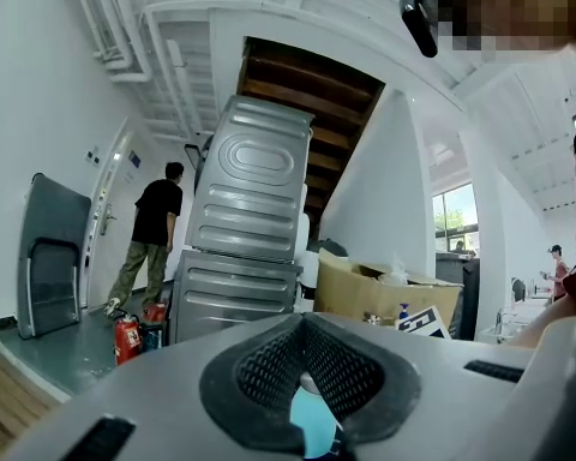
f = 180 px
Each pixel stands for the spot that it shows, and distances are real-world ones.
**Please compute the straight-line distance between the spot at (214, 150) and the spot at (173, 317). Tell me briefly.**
I'd say 0.75 m.

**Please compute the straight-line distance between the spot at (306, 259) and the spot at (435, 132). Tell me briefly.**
I'd say 2.17 m.

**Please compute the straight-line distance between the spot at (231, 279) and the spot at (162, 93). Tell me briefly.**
I'd say 2.05 m.

